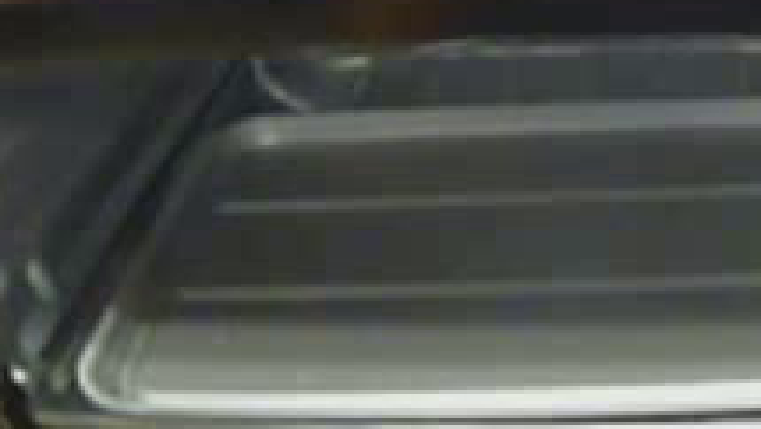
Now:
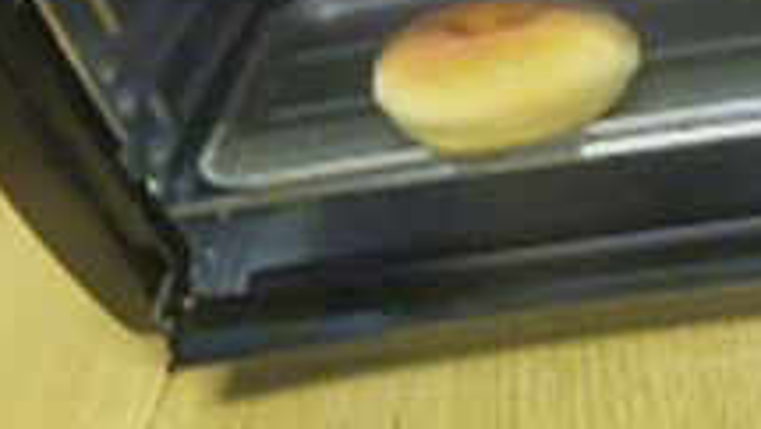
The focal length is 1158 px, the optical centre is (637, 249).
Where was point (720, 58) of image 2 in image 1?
[733, 302]
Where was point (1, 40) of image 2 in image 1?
out of view
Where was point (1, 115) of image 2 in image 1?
out of view
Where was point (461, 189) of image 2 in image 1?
out of view
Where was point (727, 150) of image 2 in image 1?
out of view
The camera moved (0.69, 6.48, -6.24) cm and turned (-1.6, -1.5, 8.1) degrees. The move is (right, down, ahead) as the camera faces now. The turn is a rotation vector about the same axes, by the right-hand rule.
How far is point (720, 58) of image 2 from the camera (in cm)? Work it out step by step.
In image 1: (733, 302)
Lens distortion: too large to triangulate
Depth by eye ≈ 32.5 cm
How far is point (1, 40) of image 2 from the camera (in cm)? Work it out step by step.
In image 1: out of view, so can't triangulate
Depth by eye ≈ 25.9 cm
